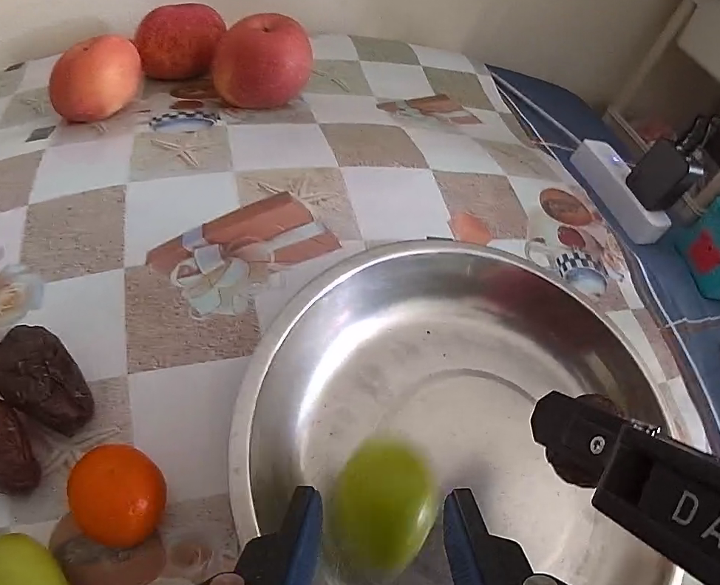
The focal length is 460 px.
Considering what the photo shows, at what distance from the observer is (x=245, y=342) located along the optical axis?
0.21 m

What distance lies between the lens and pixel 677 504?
5.6 cm

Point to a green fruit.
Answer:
[385, 505]

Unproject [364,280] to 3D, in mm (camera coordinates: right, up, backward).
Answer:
(2, 6, -216)

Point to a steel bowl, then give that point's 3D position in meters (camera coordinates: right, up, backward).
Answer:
(259, 377), at (-0.039, -0.032, -0.168)

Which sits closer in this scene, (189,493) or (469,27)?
(189,493)

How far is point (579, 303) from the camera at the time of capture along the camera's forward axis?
0.795 feet

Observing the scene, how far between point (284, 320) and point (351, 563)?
0.10 m

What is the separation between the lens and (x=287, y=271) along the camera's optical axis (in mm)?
239

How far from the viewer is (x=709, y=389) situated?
280 millimetres

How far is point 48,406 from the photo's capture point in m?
0.15

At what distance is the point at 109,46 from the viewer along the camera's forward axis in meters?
0.26

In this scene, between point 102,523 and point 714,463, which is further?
point 102,523

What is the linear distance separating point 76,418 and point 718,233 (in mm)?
512

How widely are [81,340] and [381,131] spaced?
0.819ft

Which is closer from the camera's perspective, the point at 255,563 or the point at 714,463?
the point at 714,463

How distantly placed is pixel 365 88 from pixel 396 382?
29.2 centimetres

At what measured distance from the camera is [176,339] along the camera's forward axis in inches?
8.03

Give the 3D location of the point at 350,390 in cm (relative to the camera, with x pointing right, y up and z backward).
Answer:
(-0.4, -4.6, -20.9)
